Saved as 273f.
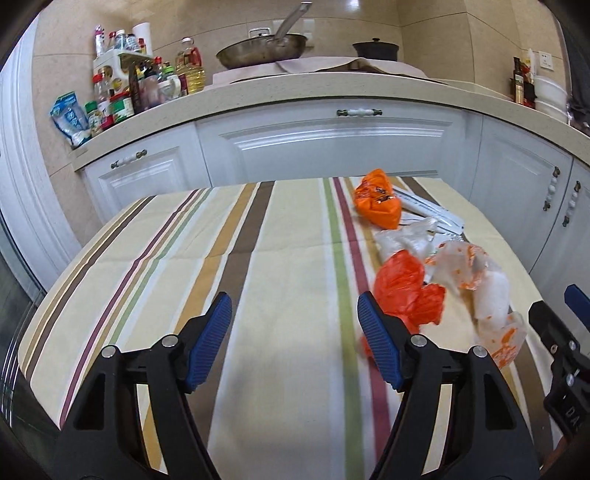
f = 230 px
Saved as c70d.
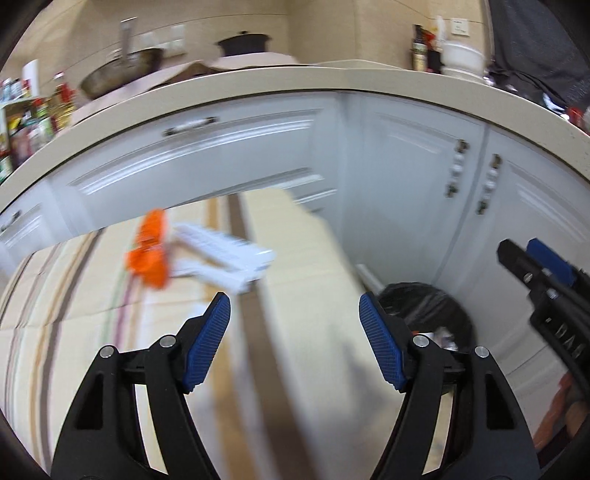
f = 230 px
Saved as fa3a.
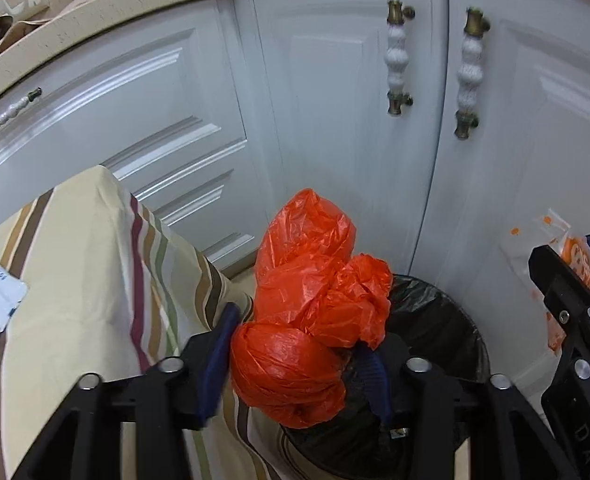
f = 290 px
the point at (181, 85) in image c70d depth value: 13.3 in
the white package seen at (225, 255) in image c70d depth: 9.4 in
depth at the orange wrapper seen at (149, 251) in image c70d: 8.3 in
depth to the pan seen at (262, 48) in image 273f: 19.6 in
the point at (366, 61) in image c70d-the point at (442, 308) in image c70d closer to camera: the point at (442, 308) in image c70d
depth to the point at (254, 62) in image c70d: 18.9 in
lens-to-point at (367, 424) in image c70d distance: 4.4 in
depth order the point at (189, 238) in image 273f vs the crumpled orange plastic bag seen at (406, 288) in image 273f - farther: the point at (189, 238) in image 273f
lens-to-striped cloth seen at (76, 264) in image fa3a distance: 6.1 in
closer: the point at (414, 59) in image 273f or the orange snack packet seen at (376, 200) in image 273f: the orange snack packet seen at (376, 200) in image 273f
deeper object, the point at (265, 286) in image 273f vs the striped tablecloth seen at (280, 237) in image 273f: the striped tablecloth seen at (280, 237) in image 273f
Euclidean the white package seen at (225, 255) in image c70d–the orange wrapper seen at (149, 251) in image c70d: 3.4 in
